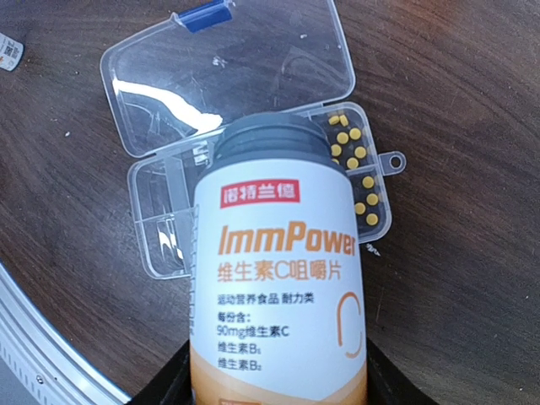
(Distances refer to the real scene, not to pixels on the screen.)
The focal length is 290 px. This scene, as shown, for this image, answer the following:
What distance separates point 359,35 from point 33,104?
27.2cm

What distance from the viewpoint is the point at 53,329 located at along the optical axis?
175 mm

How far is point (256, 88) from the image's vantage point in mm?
150

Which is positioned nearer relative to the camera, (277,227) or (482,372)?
(277,227)

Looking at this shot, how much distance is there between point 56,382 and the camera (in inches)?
6.90

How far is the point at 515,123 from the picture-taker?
12.4 centimetres

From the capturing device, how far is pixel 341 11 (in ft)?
0.47

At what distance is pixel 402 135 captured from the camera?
137 millimetres

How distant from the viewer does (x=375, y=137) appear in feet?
0.46

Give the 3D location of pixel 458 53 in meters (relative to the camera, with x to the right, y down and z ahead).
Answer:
(0.110, -0.088, 0.131)

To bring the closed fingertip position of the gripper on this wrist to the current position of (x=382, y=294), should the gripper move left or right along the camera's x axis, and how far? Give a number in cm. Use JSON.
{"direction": "right", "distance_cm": 5.5}

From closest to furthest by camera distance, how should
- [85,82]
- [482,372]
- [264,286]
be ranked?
[264,286] < [482,372] < [85,82]

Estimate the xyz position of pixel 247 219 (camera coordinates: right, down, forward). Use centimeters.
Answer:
(-0.6, 0.5, 6.6)

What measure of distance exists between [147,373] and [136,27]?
246 mm

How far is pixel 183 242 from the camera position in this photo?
14.2 centimetres

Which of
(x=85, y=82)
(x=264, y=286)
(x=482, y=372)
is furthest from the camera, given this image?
(x=85, y=82)

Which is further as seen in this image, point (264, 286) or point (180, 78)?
point (180, 78)

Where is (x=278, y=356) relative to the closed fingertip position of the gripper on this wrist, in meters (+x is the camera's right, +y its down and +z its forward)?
(-0.001, -0.021, -0.037)

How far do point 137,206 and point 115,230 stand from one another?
0.117ft

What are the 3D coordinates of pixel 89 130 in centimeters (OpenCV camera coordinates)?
(-13.1, -5.0, 17.0)

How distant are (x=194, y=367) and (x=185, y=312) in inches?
3.90

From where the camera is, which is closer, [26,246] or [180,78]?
[180,78]

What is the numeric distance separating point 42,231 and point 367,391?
243 millimetres

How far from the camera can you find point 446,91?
0.434 feet

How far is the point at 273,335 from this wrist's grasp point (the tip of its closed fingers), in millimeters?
44

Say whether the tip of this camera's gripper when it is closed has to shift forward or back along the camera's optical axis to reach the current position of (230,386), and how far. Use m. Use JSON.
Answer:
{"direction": "back", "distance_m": 0.038}

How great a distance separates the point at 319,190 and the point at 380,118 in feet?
0.30
